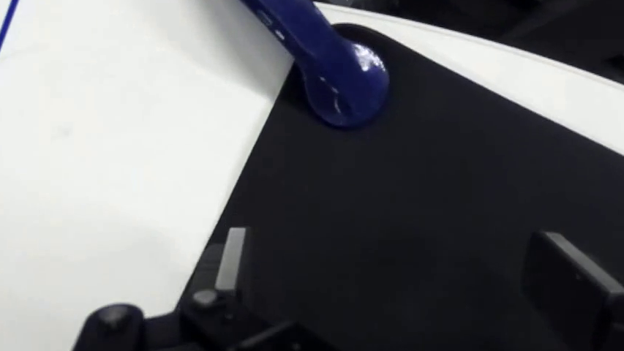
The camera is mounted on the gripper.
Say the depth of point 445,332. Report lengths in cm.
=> 19 centimetres
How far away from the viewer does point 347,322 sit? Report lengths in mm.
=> 192 millimetres
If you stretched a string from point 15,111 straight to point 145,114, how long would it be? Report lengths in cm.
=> 5 centimetres
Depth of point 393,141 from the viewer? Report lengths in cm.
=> 19 centimetres
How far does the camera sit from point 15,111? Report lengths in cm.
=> 19 centimetres
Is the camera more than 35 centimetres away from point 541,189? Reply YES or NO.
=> NO
